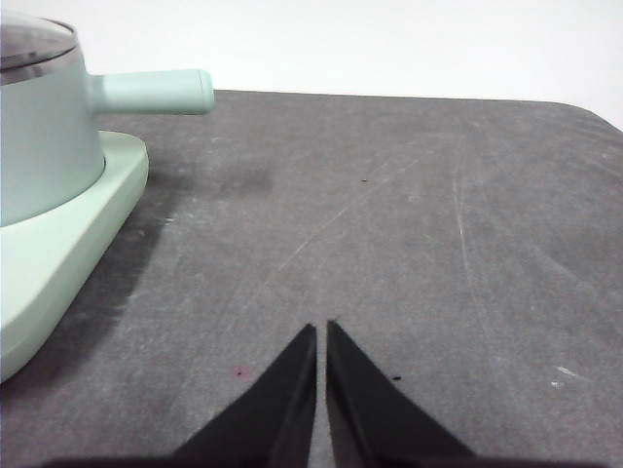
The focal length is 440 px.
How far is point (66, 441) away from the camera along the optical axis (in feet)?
0.701

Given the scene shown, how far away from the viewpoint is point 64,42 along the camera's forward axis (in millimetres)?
273

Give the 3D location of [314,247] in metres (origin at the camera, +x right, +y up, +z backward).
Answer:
(-0.004, -0.012, -0.359)

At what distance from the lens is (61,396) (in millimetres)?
234

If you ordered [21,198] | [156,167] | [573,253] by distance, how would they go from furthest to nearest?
[156,167]
[573,253]
[21,198]

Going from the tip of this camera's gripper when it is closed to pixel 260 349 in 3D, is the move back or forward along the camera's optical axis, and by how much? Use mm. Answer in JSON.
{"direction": "forward", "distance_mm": 145}

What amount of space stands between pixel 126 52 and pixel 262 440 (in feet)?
2.345

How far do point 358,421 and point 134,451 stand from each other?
0.181 m

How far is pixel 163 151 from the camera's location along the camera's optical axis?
0.495m

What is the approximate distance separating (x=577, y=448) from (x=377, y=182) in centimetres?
29.3

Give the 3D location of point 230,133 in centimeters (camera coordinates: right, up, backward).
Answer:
(-11.2, 12.5, -55.1)

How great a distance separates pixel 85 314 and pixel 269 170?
0.799 ft

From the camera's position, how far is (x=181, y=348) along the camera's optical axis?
10.43 inches

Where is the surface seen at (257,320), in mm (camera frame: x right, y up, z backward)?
(-41, -57, -287)

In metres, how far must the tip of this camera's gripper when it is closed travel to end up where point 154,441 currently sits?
0.144

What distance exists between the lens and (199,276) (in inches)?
12.62

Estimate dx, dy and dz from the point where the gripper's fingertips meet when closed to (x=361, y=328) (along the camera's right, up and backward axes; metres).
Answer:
(0.027, -0.033, -0.163)

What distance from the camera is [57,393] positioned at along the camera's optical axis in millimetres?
235

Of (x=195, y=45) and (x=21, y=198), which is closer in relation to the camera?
(x=21, y=198)

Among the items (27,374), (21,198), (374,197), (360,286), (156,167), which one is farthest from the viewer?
(156,167)

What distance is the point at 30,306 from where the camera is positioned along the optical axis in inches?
8.48

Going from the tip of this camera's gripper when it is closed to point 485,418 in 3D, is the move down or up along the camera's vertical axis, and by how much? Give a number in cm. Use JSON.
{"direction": "down", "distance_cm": 7.0}

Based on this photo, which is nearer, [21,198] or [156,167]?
[21,198]

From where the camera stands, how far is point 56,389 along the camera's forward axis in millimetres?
237

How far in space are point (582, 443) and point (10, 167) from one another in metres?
0.347

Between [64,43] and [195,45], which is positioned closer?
[64,43]
